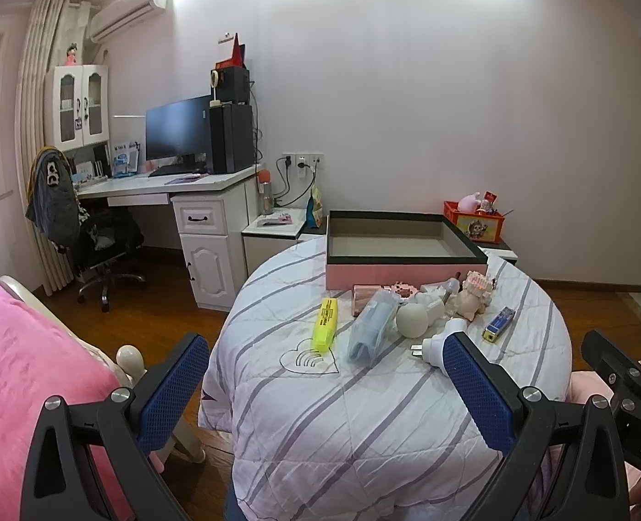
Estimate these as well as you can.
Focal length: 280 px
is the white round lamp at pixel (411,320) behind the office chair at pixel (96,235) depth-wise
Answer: No.
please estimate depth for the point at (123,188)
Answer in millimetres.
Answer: 1302
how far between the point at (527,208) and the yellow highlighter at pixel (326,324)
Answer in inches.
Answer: 69.8
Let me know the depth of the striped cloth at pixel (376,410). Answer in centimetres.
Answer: 25.1
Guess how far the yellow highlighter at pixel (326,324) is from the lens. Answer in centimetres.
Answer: 35.8
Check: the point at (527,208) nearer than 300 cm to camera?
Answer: Yes.
